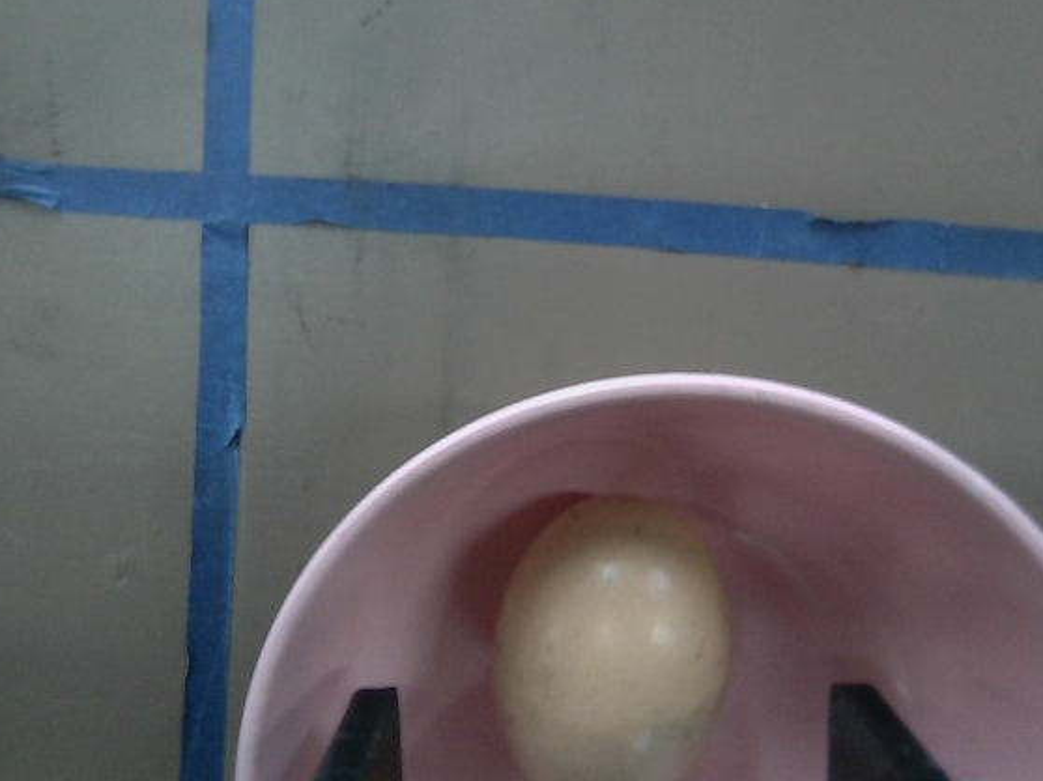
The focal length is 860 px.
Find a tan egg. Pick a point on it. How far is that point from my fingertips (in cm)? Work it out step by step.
Where the fingertips would meet: at (610, 720), depth: about 16.0 cm
Tan egg: at (610, 669), depth: about 14.7 cm
Ahead = object depth - fingertip depth = 14.7 - 16.0 = -1.3 cm
Right of the fingertips: about -0.1 cm
Down from the fingertips: about -1.3 cm
Straight-line distance = sqrt(ahead^2 + right^2 + down^2) = sqrt((-1.3)^2 + (-0.1)^2 + (-1.3)^2) = 1.8 cm
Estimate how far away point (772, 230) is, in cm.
17.4
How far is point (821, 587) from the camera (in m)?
0.168
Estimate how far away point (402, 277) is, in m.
0.181
